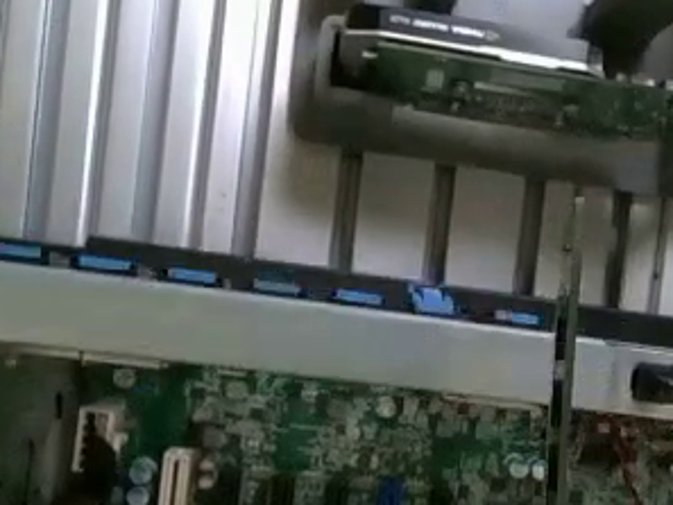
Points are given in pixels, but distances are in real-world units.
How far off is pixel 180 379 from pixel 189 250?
0.167 feet

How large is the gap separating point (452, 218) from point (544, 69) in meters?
0.099

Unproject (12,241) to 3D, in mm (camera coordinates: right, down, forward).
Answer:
(-123, -3, 368)

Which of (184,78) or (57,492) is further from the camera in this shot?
(184,78)

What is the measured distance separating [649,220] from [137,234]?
21.9 cm

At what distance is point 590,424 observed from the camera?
35.9 cm

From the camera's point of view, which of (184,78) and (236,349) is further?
(184,78)

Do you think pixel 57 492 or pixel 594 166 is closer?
pixel 57 492

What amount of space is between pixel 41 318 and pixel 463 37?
169mm

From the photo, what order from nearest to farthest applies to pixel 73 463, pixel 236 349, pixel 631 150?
pixel 236 349
pixel 73 463
pixel 631 150

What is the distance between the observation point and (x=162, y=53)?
0.384m

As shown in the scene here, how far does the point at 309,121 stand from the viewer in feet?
1.243

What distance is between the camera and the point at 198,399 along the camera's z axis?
36.0cm

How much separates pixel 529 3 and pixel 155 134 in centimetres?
16.3

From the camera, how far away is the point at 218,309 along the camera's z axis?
8.12 inches

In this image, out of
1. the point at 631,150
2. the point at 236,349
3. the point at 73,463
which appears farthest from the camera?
the point at 631,150

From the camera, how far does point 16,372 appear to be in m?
0.293

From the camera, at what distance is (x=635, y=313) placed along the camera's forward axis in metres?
0.365

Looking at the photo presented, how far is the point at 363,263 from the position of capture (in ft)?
1.257

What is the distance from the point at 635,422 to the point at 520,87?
5.86 inches

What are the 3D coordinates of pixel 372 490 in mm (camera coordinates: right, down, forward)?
(15, 97, 359)

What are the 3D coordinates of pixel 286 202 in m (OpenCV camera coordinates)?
(-0.019, -0.020, 0.383)

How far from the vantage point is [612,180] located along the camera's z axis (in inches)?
15.02
